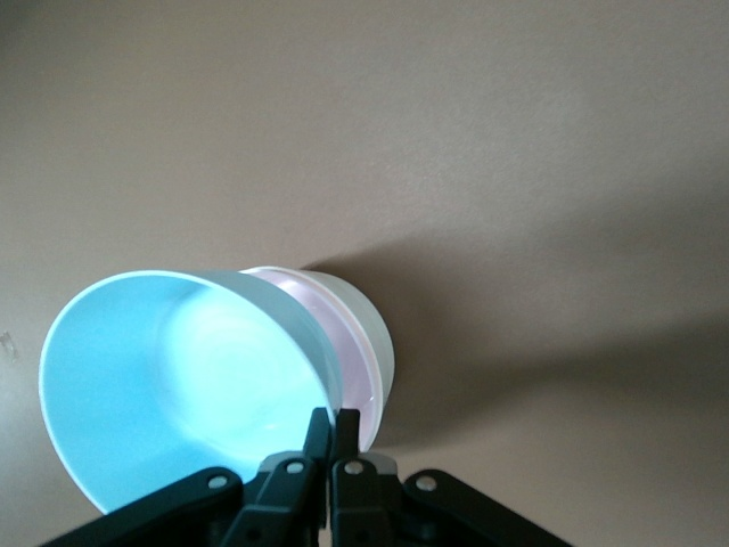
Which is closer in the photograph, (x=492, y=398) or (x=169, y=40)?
(x=492, y=398)

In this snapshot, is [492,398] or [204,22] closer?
[492,398]

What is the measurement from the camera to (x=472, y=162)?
0.221 m

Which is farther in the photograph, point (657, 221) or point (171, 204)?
point (171, 204)

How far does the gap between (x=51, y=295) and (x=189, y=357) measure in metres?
0.259

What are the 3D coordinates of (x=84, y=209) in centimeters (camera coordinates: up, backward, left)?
(5.4, -35.6, 23.0)

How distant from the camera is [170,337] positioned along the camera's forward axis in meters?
0.191

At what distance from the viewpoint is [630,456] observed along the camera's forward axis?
0.212 m

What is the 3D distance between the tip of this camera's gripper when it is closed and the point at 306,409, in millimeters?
28

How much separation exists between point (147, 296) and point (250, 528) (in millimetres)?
113

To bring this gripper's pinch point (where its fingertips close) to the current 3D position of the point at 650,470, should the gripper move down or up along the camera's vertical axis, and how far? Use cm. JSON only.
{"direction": "down", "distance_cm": 3.3}

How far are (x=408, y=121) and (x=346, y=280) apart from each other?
9.6 cm

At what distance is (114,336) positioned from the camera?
0.174 m

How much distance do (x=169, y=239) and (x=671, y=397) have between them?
1.049ft

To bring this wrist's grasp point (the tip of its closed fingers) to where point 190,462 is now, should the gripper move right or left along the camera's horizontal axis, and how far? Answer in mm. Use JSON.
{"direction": "left", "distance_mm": 67}

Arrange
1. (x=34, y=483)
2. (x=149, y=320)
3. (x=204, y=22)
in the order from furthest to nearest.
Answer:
1. (x=34, y=483)
2. (x=204, y=22)
3. (x=149, y=320)

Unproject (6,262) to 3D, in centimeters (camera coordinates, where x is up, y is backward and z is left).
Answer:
(1.1, -39.2, 32.4)

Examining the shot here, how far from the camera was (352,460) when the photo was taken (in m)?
0.120

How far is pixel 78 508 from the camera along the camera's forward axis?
1.371 feet

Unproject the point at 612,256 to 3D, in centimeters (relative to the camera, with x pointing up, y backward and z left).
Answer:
(0.8, -20.1, -11.2)

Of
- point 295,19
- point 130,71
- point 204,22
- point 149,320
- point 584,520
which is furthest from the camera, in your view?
point 130,71

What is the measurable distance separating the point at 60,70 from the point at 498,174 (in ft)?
1.134

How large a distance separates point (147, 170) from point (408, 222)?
20.4cm

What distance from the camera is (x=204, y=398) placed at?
0.196 m

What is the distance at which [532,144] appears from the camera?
207mm

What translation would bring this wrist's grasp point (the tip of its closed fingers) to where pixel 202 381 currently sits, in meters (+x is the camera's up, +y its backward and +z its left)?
(0.013, -0.030, 0.062)

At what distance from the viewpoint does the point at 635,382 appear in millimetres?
205
